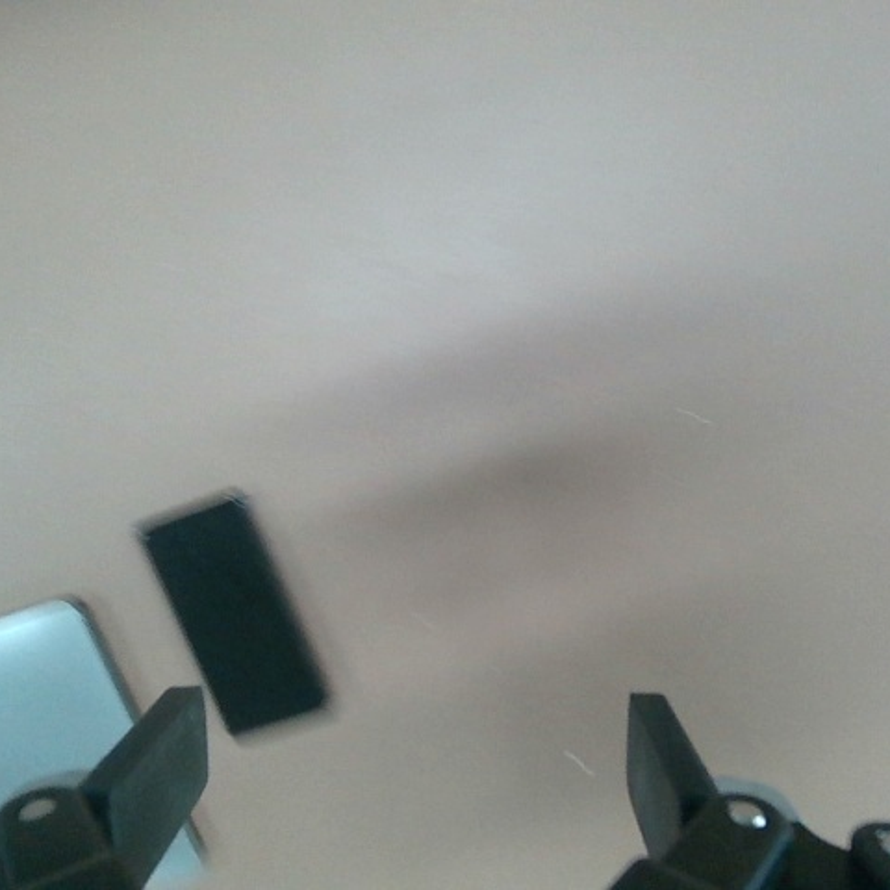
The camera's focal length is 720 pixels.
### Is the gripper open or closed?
It is open.

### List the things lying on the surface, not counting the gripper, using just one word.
Devices

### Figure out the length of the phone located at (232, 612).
It's about 158 millimeters long.

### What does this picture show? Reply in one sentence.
A robot gripper's two dark fingers are above a pale surface, with a black rectangular object that looks like a phone and part of a shiny, light blue-grey object with rounded corners at the left.

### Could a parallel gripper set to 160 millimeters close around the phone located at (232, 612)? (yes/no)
yes

